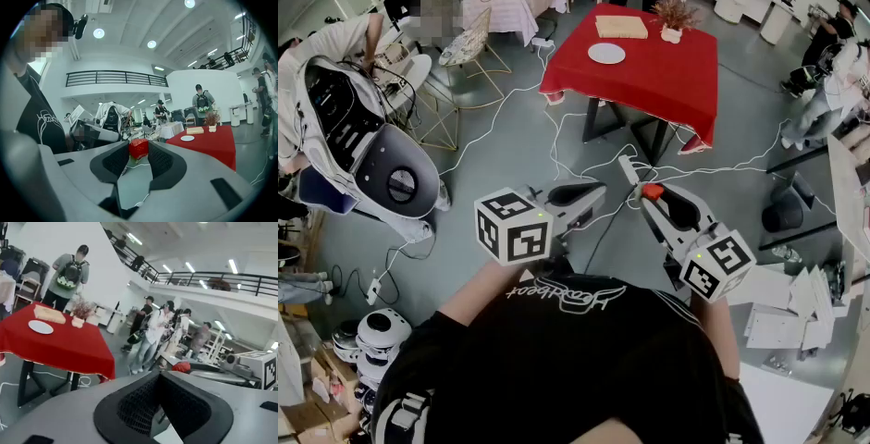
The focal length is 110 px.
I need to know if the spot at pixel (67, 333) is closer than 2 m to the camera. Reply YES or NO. YES
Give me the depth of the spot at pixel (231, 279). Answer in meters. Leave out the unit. 2.97
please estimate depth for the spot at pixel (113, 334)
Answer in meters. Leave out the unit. 4.20
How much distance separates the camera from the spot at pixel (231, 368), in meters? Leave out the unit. 0.18
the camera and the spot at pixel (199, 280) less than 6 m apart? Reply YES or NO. YES
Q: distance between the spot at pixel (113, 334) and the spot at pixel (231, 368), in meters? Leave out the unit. 4.17
